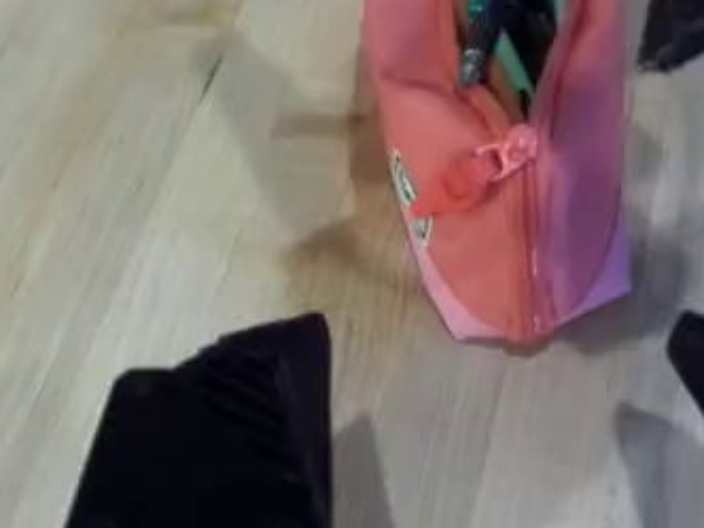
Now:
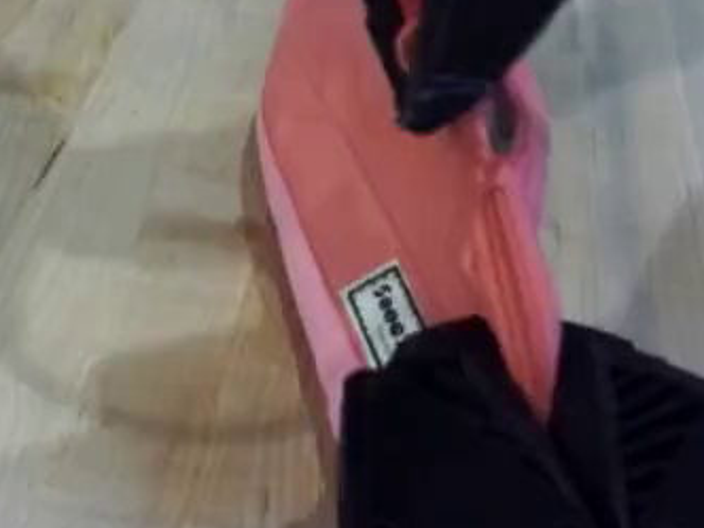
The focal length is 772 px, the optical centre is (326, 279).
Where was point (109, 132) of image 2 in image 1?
[253, 48]
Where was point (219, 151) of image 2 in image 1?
[337, 53]
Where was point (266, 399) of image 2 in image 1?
[357, 256]
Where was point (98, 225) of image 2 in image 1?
[243, 127]
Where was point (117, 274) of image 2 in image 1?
[256, 165]
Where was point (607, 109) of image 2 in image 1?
out of view
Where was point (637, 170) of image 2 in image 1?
out of view
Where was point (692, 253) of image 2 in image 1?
out of view
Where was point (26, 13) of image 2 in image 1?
out of view
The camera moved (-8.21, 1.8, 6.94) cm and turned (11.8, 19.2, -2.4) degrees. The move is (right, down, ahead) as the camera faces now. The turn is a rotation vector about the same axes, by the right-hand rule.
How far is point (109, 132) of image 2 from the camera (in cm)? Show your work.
In image 1: (253, 48)
Lens distortion: small
Without the rotation = (253, 48) rotated by (-11.8, -19.2, 2.4) degrees = (-12, 193)
Parallax in x = -12 - 109 = -121 px
Pixels from centre = -12 - 326 = -338 px
Depth = (focal length * move right - pixels from centre * move ahead) / parallax = (772 * (-8.21) - (-338) * 6.94) / (-121) = (-6338.12 - (-2345.72)) / (-121) = -3992.4 / (-121) = 33.0 cm
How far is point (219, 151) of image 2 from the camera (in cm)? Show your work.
In image 1: (337, 53)
Lens distortion: small
Without the rotation = (337, 53) rotated by (-11.8, -19.2, 2.4) degrees = (80, 207)
Parallax in x = 80 - 219 = -139 px
Pixels from centre = 80 - 326 = -246 px
Depth = (focal length * move right - pixels from centre * move ahead) / parallax = (772 * (-8.21) - (-246) * 6.94) / (-139) = (-6338.12 - (-1707.24)) / (-139) = -4630.88 / (-139) = 33.3 cm
